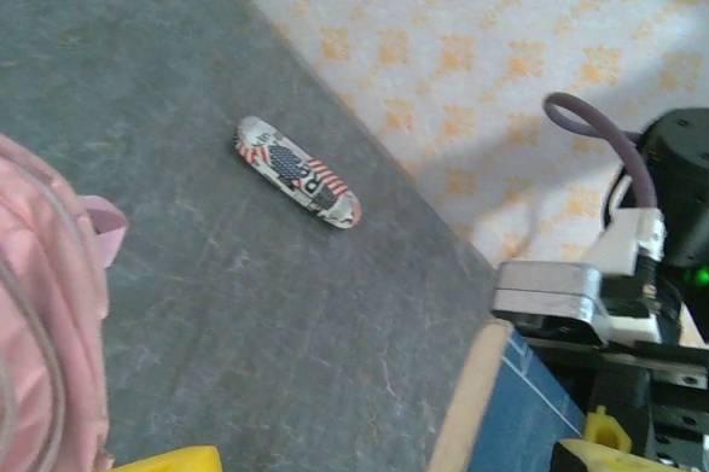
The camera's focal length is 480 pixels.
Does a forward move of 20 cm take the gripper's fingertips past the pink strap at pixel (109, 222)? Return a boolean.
False
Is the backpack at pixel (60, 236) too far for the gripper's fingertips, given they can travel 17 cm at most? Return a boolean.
True
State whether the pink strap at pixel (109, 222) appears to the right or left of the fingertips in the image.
Left
